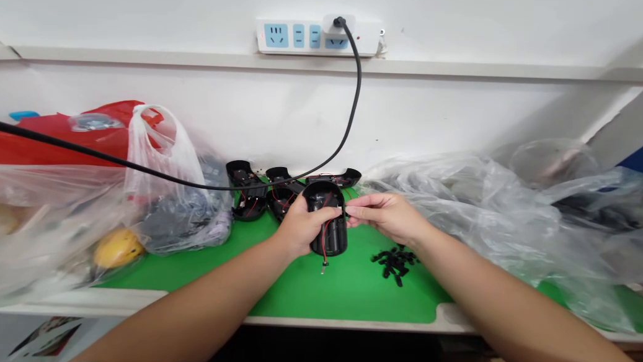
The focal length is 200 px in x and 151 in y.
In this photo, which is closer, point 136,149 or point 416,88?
point 136,149

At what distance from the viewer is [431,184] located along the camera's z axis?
0.391m

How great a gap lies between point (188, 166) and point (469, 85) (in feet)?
1.705

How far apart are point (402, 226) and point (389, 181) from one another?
230 mm

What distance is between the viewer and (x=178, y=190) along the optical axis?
0.952ft

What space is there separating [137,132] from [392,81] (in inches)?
16.70

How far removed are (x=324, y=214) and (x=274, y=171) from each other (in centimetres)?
25.7

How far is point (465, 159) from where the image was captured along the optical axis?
424mm

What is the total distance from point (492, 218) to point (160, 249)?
0.484m

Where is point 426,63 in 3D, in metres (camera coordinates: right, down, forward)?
(0.176, -0.263, 0.321)

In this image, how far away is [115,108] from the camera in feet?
1.224

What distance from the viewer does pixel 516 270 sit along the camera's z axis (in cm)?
26.8

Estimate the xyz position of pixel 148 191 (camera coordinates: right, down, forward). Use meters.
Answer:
(-0.251, 0.020, 0.282)

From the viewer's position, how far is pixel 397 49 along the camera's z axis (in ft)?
1.009

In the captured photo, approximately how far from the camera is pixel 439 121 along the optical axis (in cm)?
41.8

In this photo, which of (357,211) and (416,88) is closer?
(357,211)

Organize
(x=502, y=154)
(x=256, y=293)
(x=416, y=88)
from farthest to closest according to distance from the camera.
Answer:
(x=502, y=154) > (x=416, y=88) > (x=256, y=293)

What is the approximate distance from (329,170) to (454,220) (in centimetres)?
31.3

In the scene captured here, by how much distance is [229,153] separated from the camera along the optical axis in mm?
501

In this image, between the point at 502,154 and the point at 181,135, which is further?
the point at 502,154

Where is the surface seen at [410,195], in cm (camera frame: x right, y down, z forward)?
(15.9, 3.5, 35.3)

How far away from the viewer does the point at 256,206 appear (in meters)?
0.416

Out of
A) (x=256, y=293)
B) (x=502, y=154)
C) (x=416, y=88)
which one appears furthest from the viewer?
(x=502, y=154)
